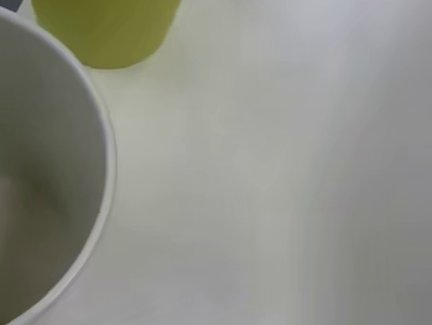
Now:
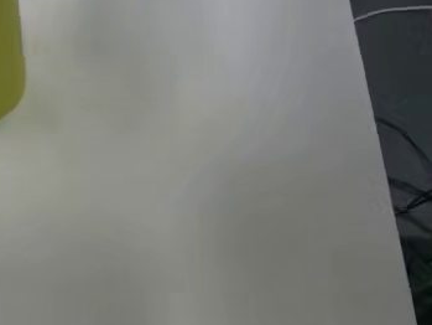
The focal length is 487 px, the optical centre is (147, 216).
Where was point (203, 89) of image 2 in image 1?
[349, 84]
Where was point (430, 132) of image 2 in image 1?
out of view
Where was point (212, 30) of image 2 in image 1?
[373, 13]
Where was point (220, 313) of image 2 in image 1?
out of view
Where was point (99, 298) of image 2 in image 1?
[210, 283]
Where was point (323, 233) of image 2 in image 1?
[426, 272]
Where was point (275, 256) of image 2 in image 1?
[377, 283]
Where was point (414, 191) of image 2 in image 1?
out of view
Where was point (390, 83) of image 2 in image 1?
out of view
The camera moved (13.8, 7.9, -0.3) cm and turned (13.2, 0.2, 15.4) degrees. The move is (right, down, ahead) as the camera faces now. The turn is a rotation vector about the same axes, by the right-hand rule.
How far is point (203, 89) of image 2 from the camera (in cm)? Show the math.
Same point in image 1: (349, 84)
Lens distortion: small
Corrected for the turn = (349, 84) rotated by (-13.2, -0.2, -15.4) degrees = (312, 152)
Parallax in x = 312 − 203 = 109 px
Pixels from centre = 312 − 147 = 165 px
Depth = (focal length × move right − pixels from centre × move ahead) / parallax = (487 × 13.8 − 165 × (-0.3)) / 109 = (6720.6 − (-49.5)) / 109 = 6770.1 / 109 = 62.1 cm
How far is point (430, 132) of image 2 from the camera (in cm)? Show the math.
Same point in image 1: out of view, so can't triangulate
Depth by eye ≈ 157.0 cm
